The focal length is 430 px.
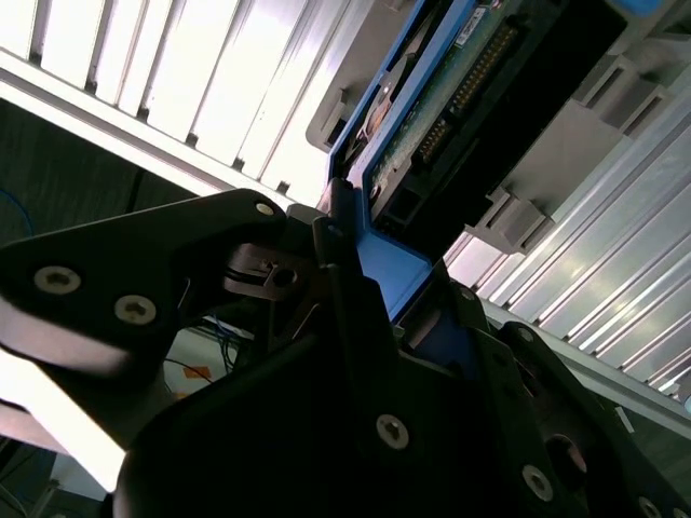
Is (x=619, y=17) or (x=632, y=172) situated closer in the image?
(x=619, y=17)

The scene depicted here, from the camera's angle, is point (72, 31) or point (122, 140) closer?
point (72, 31)

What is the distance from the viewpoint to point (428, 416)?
0.079 m

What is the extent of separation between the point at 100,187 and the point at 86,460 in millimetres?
1382

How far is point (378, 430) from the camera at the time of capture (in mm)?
65

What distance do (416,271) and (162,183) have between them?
4.098ft

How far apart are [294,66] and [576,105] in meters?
0.204

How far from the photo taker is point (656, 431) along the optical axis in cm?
175.1

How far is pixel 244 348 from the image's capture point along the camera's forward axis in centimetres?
126.1

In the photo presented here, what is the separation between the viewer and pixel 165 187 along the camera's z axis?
123.8cm

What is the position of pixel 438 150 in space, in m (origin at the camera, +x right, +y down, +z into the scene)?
(0.026, -0.029, 0.118)

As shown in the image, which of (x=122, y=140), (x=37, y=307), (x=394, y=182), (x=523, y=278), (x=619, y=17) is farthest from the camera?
(x=523, y=278)

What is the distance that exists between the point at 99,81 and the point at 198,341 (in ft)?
3.829

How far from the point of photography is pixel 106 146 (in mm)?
337

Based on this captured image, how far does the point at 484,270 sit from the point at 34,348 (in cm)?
36.8

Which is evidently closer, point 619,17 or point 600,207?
point 619,17

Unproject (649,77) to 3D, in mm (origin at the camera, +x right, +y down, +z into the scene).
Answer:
(211, -124, 292)

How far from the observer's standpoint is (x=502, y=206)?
0.329 metres

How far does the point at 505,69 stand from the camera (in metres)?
0.104

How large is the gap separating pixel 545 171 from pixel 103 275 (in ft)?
1.093

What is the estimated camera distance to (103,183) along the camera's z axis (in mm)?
1242

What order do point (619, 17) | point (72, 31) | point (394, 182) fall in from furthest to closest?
point (72, 31)
point (394, 182)
point (619, 17)

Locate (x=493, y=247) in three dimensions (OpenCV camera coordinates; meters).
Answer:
(0.129, -0.008, 0.368)
